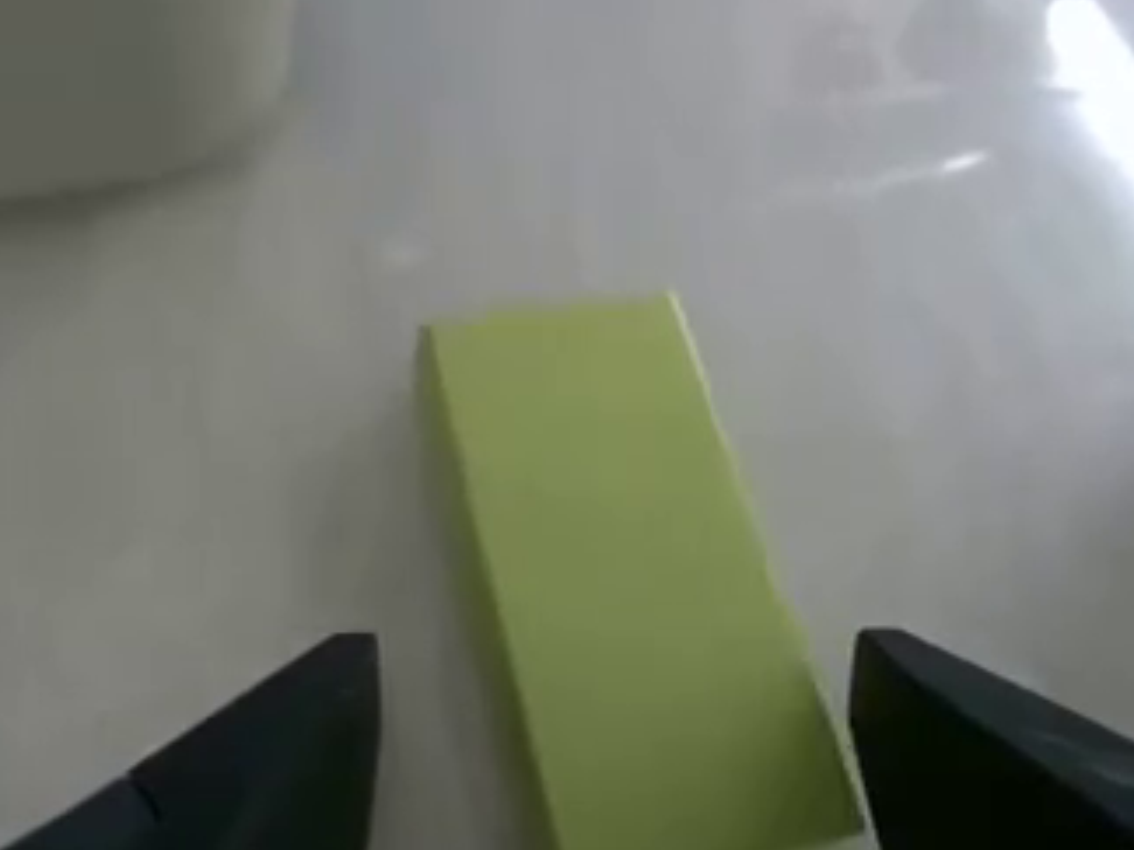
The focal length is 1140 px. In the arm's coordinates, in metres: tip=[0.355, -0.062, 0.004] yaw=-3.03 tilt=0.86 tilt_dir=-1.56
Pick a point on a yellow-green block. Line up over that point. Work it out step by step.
Yellow-green block: pixel (628, 592)
Where the gripper would land: (643, 689)
Gap right in the image ≈ -0.002 m
Gap up in the image ≈ 0.008 m
Image right, in the arm's axes = (cos(yaw), sin(yaw)) = (cos(-3.03), sin(-3.03)) = (-0.994, -0.111)
Image up, in the arm's axes = (-sin(yaw), cos(yaw)) = (0.111, -0.994)
Move = gap right * image right + gap up * image up = -0.002 * (-0.994, -0.111) + 0.008 * (0.111, -0.994) = (0.003, -0.008) m
Target = tip + move = (0.355, -0.062) + (0.003, -0.008) = (0.358, -0.070) m
Length of the move = sqrt(0.003^2 + (-0.008)^2) = 0.009 m
Lined up before the move (within 0.02 m)? 0.009 < 0.02, so yes
